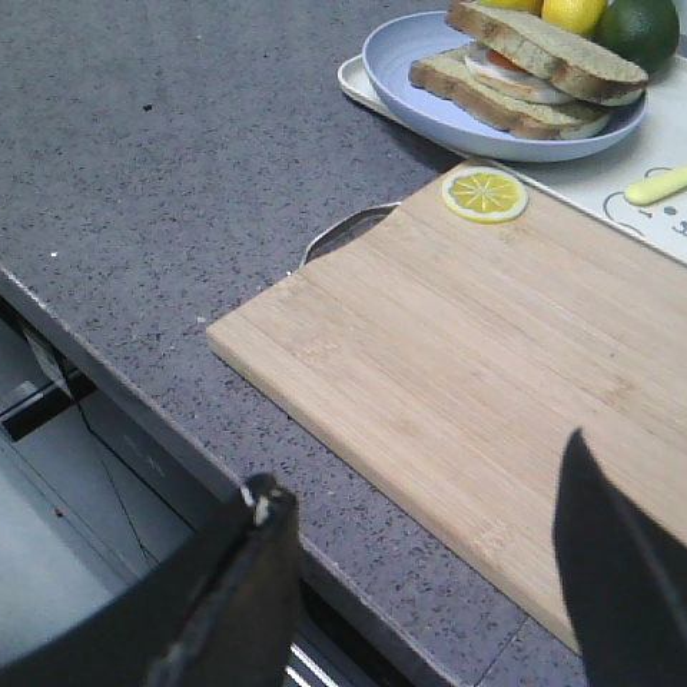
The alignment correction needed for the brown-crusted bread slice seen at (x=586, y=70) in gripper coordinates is 11.8 cm right and 6.5 cm up.
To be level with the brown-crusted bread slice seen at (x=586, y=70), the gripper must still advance 42.8 cm.
